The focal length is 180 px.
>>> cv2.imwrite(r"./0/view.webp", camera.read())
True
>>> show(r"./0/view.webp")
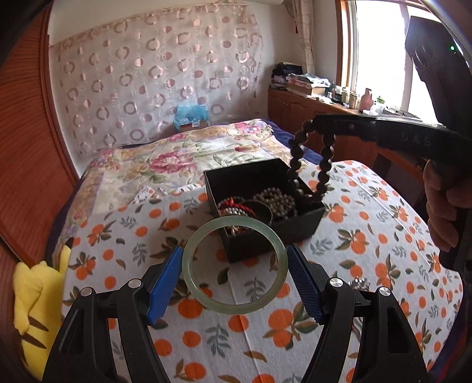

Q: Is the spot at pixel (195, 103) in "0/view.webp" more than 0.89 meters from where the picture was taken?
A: Yes.
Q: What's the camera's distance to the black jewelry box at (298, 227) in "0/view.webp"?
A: 0.207 meters from the camera.
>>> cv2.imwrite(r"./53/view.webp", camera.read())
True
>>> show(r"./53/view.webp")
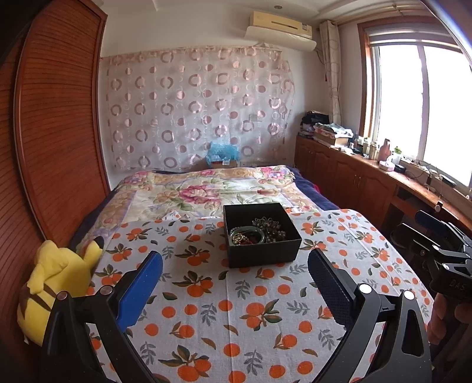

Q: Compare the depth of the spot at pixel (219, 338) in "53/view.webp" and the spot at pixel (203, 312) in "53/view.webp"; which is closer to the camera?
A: It's the spot at pixel (219, 338) in "53/view.webp".
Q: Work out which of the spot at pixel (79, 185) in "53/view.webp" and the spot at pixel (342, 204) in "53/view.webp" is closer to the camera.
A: It looks like the spot at pixel (79, 185) in "53/view.webp" is nearer.
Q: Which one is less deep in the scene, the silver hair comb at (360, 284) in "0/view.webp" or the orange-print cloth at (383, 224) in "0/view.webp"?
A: Should be the silver hair comb.
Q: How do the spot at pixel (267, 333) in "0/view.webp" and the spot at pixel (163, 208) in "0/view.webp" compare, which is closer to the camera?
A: The spot at pixel (267, 333) in "0/view.webp", I think.
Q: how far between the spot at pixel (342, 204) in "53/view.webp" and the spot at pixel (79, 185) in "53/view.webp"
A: They're about 2.096 meters apart.
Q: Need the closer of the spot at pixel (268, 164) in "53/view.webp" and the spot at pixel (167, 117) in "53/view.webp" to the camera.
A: The spot at pixel (167, 117) in "53/view.webp" sits closer.
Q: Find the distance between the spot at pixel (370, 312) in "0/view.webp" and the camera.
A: Approximately 0.052 meters.
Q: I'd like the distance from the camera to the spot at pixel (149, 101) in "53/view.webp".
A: 1.659 meters, roughly.
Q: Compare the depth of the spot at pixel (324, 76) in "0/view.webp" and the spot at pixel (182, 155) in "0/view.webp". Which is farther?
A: The spot at pixel (324, 76) in "0/view.webp", I'd say.
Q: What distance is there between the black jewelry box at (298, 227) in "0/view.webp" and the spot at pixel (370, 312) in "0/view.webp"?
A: 0.157 meters or so.
